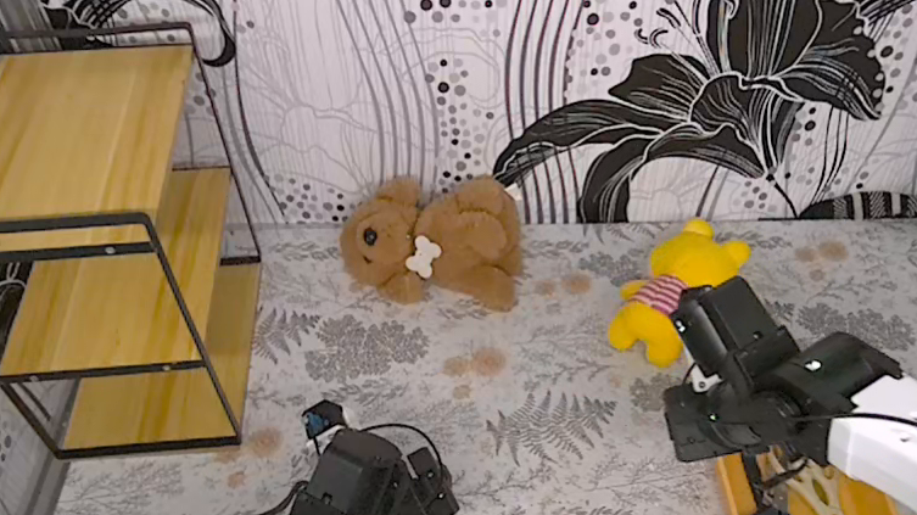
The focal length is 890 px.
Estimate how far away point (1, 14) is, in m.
0.977
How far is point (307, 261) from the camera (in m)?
1.201
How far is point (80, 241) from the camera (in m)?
0.750
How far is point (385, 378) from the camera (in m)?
1.081
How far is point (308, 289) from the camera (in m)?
1.171
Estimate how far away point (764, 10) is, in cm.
103.7
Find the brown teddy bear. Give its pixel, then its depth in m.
(465, 246), 1.080 m
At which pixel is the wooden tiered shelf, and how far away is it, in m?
(104, 168), 0.808 m
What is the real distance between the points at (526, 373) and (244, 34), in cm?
52.1
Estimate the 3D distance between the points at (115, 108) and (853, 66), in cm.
83.9
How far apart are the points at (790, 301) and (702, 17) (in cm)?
37.7
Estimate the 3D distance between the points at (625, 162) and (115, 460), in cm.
73.6
